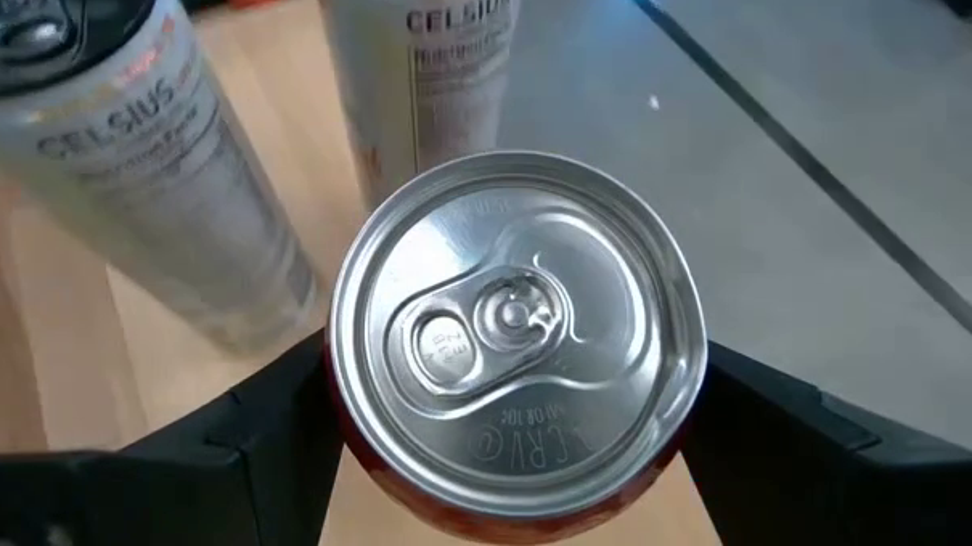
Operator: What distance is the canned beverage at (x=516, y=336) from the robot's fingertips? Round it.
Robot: 1 inch
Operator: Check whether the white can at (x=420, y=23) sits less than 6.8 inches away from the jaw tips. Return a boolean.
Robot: True
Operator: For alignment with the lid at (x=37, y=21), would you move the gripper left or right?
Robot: Left
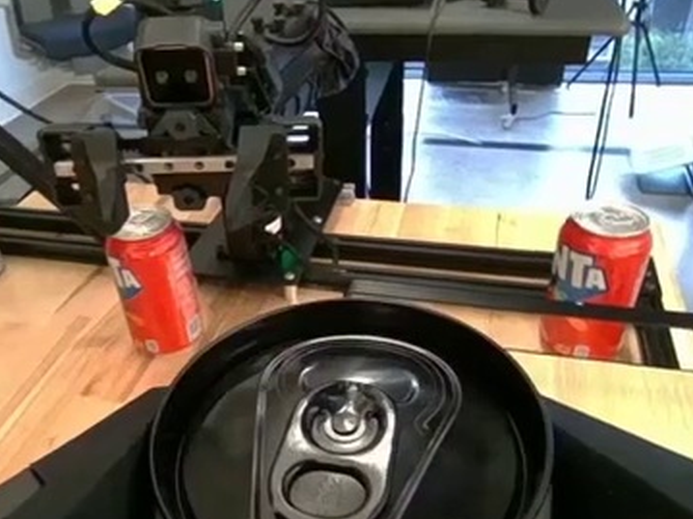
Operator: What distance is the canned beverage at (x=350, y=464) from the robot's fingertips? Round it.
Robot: 1 inch
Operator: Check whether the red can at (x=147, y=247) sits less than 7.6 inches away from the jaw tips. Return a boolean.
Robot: False
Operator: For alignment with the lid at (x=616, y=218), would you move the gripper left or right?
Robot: Right
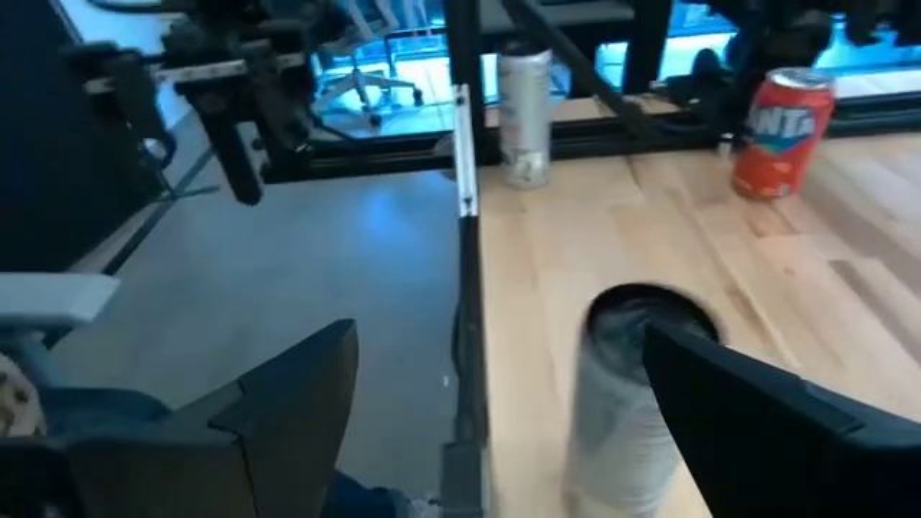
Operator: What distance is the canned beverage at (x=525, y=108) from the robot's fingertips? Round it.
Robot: 17 inches
